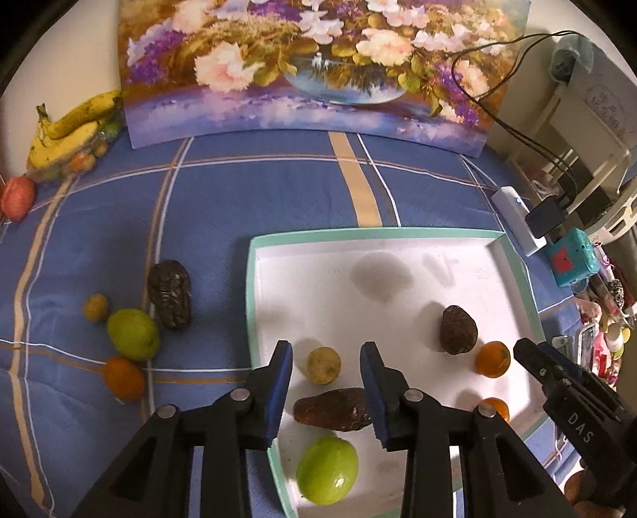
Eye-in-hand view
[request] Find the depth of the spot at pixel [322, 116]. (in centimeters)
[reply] about 30.4 cm
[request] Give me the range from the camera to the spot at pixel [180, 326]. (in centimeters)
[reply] about 16.1 cm
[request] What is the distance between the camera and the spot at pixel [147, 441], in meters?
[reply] about 0.045 m
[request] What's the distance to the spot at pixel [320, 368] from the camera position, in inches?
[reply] about 6.1 in
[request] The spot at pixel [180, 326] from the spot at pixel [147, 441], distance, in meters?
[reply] about 0.127 m
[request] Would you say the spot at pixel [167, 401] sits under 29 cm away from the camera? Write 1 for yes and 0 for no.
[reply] 1
